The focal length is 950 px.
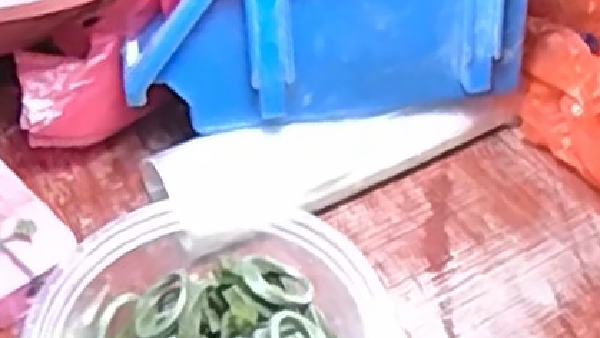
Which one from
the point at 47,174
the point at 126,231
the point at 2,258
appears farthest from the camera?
the point at 47,174

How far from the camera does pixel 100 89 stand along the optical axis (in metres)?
0.40

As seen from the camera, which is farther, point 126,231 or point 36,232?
point 36,232

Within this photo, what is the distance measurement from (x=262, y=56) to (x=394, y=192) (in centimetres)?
9.3

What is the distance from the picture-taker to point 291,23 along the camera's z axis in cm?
36.7

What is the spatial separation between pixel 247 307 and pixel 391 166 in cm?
12.1

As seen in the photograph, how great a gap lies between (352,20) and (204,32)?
60 mm

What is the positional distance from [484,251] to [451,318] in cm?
3.7

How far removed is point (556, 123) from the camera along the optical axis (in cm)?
42.2

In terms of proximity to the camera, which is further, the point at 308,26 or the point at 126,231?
the point at 308,26

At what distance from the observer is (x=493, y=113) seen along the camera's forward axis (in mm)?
429

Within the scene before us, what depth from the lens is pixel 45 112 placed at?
39.0 cm

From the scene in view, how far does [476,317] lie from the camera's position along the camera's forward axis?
0.38 m

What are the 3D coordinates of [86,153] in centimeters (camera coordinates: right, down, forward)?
(-9.3, -0.7, 42.7)

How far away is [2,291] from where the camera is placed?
36.3 centimetres

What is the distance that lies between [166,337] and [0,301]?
2.99 inches

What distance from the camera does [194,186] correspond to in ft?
1.27

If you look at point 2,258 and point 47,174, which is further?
point 47,174

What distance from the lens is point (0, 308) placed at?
36.0 centimetres

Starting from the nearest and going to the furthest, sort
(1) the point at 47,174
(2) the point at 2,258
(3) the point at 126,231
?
1. (3) the point at 126,231
2. (2) the point at 2,258
3. (1) the point at 47,174

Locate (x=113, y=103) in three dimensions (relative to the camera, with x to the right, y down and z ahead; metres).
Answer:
(-0.077, -0.027, 0.400)

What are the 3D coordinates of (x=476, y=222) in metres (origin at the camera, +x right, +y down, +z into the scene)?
(0.077, 0.023, 0.408)

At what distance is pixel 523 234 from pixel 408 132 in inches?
2.63
